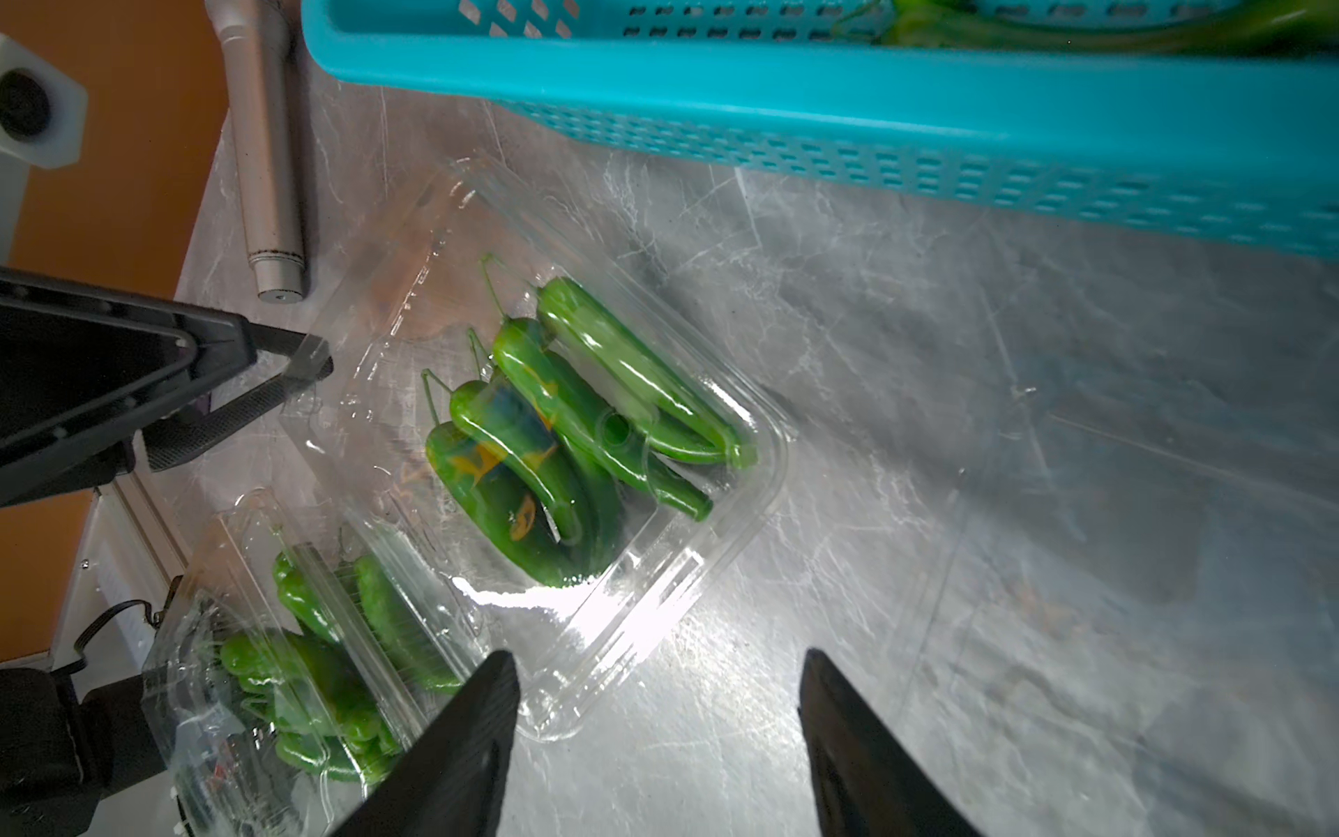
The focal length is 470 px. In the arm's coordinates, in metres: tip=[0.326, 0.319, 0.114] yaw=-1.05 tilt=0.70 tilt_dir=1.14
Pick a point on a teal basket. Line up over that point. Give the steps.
Teal basket: at (796, 95)
Where the gripper would land: (769, 571)
Gap right in the picture ≈ 0.030 m
Gap up in the picture ≈ 0.102 m
Picture right, in the arm's axes = (cos(yaw), sin(yaw)) = (cos(-1.05), sin(-1.05)) = (0.498, -0.867)
Picture up, in the arm's axes = (-sin(yaw), cos(yaw)) = (0.867, 0.498)
Move = gap right × picture right + gap up × picture up = 0.030 × (0.498, -0.867) + 0.102 × (0.867, 0.498) = (0.103, 0.025) m
Goal = tip + move = (0.326, 0.319) + (0.103, 0.025) = (0.429, 0.344) m
Distance to move = √(0.103² + 0.025²) = 0.106 m
Lined up before the move (within 0.02 m)? 0.106 ≥ 0.02, so no
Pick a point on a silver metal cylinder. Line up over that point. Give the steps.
Silver metal cylinder: at (263, 144)
Where the gripper would land: (769, 571)
Gap right in the picture ≈ -0.340 m
Gap up in the picture ≈ 0.239 m
Picture right, in the arm's axes = (cos(yaw), sin(yaw)) = (cos(-1.05), sin(-1.05)) = (0.498, -0.867)
Picture up, in the arm's axes = (-sin(yaw), cos(yaw)) = (0.867, 0.498)
Move = gap right × picture right + gap up × picture up = -0.340 × (0.498, -0.867) + 0.239 × (0.867, 0.498) = (0.038, 0.414) m
Goal = tip + move = (0.326, 0.319) + (0.038, 0.414) = (0.364, 0.733) m
Distance to move = √(0.038² + 0.414²) = 0.416 m
Lined up before the move (within 0.02 m)? 0.416 ≥ 0.02, so no
